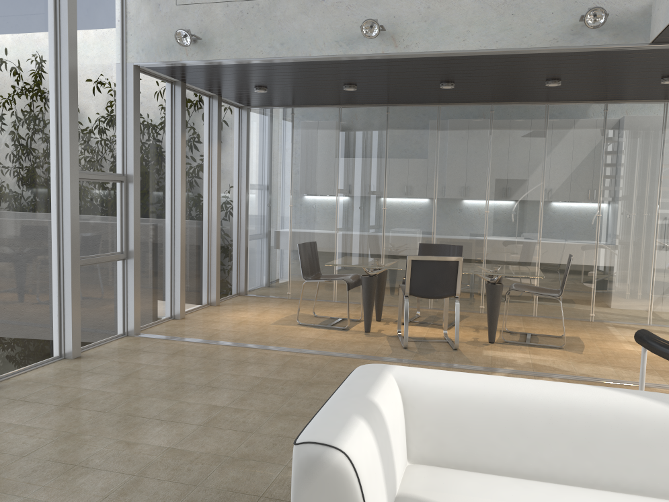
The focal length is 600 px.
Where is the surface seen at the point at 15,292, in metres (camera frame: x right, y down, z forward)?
(-2.49, 0.32, 4.64)

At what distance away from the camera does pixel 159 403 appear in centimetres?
412

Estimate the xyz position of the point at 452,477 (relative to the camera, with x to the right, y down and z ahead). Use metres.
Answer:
(0.45, 0.87, 2.30)

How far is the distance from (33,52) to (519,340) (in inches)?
207

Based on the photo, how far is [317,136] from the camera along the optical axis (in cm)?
820

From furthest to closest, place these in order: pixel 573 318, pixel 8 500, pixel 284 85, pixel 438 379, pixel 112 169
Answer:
1. pixel 573 318
2. pixel 284 85
3. pixel 112 169
4. pixel 8 500
5. pixel 438 379

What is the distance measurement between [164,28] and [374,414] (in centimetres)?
478

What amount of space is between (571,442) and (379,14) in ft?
13.1

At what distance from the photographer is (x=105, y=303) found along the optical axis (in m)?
5.73

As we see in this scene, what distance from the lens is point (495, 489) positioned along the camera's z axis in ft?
7.26

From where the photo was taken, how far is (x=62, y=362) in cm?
504

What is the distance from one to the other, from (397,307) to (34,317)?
15.1ft

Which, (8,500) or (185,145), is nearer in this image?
(8,500)

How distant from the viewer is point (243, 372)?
4.90 metres

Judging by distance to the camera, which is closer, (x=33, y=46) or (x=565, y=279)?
(x=33, y=46)

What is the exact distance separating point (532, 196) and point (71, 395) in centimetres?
574

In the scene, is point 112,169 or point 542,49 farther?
point 112,169

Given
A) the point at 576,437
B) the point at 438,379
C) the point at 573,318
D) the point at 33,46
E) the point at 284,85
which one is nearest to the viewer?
the point at 576,437

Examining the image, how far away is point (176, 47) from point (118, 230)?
1.85m

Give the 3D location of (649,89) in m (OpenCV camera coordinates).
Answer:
(3.38, -1.73, 6.42)

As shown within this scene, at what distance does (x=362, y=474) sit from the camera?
183 centimetres

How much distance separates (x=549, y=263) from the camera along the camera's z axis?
24.8ft

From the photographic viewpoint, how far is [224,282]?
8.26m
